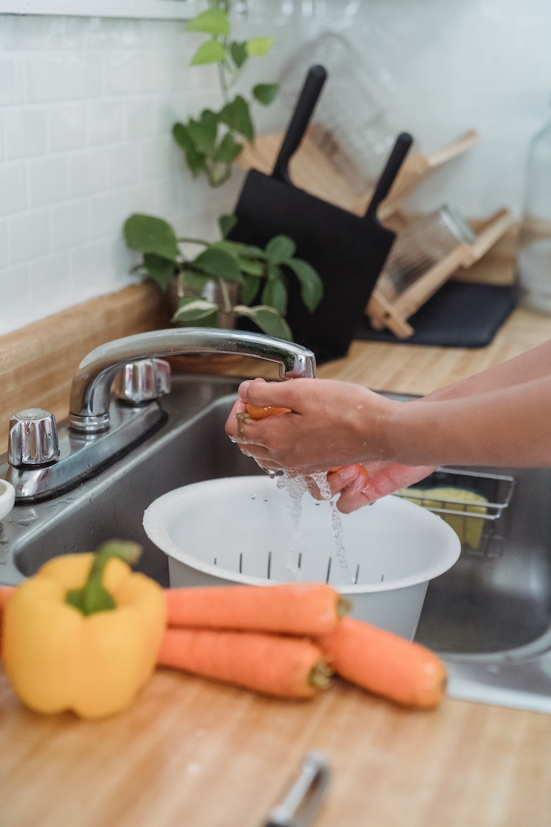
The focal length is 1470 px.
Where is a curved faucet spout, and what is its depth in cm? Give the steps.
Position in the image: (166, 346)
Opposite edges: (71, 385), (305, 347)
Size in the image = √((305 − 71)² + (385 − 347)²) = 237 px
Real size ≈ 19.6 cm
Distance from the camera = focal length × real size / size in the image = 1470 × 19.6 / 237 = 121.6 cm
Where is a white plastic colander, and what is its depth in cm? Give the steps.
Position in the image: (302, 545)
Opposite edges: (144, 517), (448, 567)
Size in the image = √((448 − 144)² + (567 − 517)²) = 308 px
Real size ≈ 25.8 cm
Distance from the camera = focal length × real size / size in the image = 1470 × 25.8 / 308 = 123.1 cm
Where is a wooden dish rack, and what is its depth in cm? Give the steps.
Position in the image: (389, 212)
Opposite edges: (275, 133), (468, 267)
Size in the image = √((468 − 275)² + (267 − 133)²) = 235 px
Real size ≈ 29.1 cm
Distance from the camera = focal length × real size / size in the image = 1470 × 29.1 / 235 = 182.0 cm
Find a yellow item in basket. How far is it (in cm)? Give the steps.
Position in the image: (454, 504)
Opposite edges: (403, 488), (483, 526)
Size in the image = √((483 − 403)² + (526 − 488)²) = 89 px
Real size ≈ 8.4 cm
Distance from the camera = focal length × real size / size in the image = 1470 × 8.4 / 89 = 138.7 cm
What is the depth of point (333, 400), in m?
1.074
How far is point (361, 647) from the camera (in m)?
0.950
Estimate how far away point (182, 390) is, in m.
1.485
